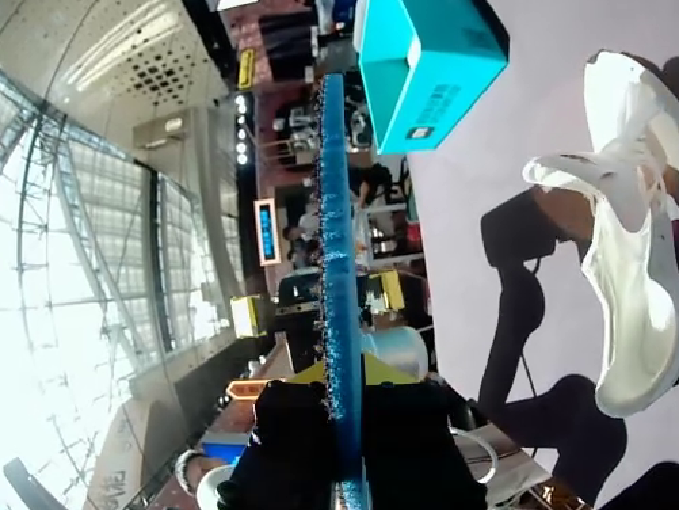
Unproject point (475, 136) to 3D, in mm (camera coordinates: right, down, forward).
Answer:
(245, -216, 447)

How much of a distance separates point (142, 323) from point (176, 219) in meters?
2.44

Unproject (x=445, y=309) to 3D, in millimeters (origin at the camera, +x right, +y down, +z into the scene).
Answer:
(292, 154, 746)

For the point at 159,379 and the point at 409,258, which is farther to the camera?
the point at 159,379

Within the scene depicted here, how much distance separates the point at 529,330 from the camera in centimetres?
36.7

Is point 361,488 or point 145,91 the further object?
point 145,91

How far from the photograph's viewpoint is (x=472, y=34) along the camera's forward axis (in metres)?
0.28

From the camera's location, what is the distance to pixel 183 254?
5816mm

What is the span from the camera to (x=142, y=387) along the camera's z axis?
3.86m

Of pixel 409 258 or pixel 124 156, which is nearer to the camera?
pixel 409 258

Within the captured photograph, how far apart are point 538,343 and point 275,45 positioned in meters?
5.99

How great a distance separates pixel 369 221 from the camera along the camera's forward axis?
2728 millimetres

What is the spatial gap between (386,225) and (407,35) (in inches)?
89.06

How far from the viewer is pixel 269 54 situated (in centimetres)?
448.9

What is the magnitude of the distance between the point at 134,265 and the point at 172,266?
1130 mm

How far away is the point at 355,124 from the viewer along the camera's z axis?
13.612 ft

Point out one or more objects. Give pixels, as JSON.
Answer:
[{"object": "pale shoe", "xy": [645, 257]}, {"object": "insole", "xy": [338, 257]}]

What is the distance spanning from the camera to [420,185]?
0.80 m
